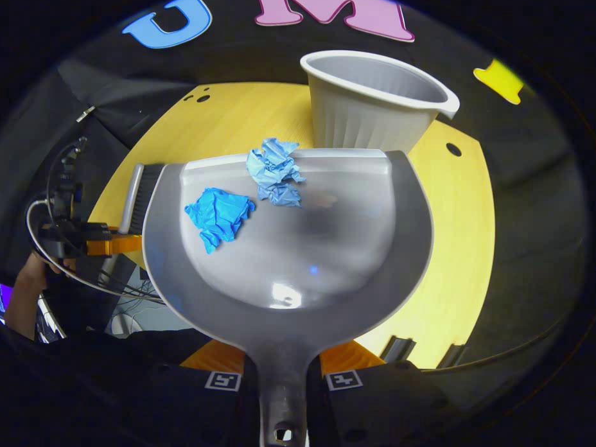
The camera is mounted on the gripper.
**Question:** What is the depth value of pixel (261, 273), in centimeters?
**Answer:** Roughly 14.2 centimeters.

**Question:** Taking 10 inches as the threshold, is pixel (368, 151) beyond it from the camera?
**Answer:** No.

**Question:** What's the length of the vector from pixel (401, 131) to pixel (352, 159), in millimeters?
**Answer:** I'd say 99 millimeters.

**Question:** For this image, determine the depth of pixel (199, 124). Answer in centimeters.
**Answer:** Close to 47.9 centimeters.

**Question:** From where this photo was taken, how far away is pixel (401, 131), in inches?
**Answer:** Roughly 7.3 inches.

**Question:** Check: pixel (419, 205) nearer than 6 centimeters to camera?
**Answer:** No.

